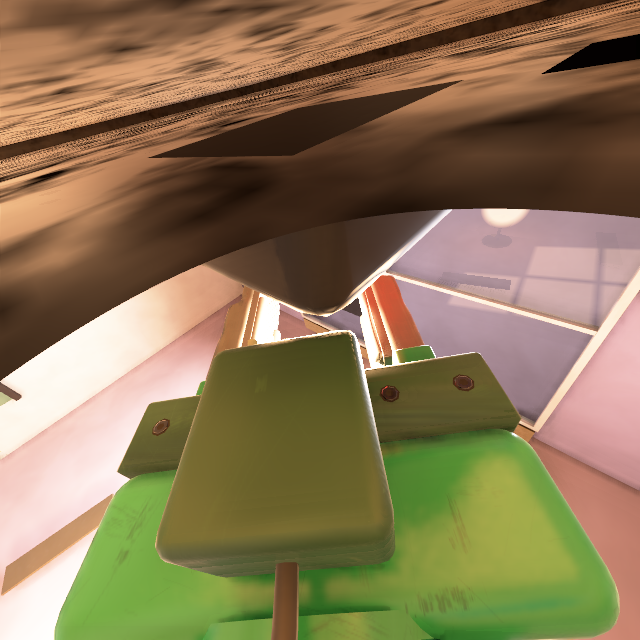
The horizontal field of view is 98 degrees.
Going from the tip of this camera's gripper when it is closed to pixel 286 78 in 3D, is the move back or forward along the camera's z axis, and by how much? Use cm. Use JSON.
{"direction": "forward", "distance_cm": 98.2}

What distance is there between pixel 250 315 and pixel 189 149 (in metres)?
0.065

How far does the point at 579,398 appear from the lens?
1.389m

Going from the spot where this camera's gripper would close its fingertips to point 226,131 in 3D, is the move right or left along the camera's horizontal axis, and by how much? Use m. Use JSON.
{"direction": "left", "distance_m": 0.026}

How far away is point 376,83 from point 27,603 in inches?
115.30

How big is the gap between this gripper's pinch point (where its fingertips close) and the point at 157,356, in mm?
3462

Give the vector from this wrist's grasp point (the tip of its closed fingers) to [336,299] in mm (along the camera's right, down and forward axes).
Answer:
(6, 19, -110)

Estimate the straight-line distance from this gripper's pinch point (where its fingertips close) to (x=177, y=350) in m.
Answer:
3.354

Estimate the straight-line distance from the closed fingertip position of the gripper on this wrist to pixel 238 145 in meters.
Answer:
0.102

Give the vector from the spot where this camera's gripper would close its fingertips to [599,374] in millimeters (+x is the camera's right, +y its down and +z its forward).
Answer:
(1280, 272, 1096)

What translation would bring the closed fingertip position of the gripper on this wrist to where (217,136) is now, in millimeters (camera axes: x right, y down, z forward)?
(-26, -30, -77)

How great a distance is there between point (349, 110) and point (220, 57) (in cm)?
21.3

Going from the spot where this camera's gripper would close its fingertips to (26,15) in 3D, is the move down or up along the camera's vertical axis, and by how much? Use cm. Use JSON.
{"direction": "up", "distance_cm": 4.6}

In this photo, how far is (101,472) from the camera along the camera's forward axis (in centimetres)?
216.2

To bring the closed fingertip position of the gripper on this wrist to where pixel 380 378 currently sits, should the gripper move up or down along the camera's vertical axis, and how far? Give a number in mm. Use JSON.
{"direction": "down", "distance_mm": 38}

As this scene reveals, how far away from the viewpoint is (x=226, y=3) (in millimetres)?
89

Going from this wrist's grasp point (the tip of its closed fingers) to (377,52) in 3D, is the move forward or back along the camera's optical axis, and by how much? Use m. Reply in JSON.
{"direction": "forward", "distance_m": 0.716}

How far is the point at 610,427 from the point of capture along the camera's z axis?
1370mm

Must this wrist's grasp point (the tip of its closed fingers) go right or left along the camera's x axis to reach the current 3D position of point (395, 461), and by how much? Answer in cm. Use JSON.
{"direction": "right", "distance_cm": 1.9}

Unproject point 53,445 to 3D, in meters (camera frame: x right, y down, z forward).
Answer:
(-2.374, 1.118, 2.445)
